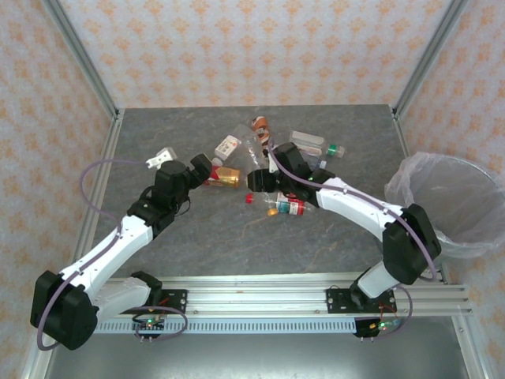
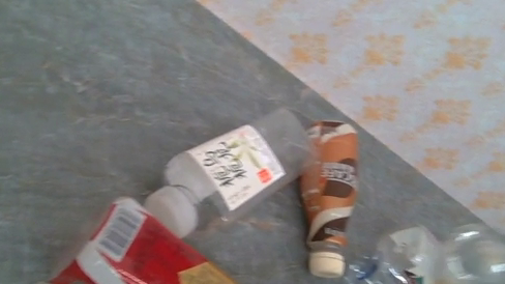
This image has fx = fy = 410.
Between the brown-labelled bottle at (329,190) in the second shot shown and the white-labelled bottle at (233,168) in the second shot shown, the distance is 13 cm.
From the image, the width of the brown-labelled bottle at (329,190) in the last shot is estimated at 5 cm.
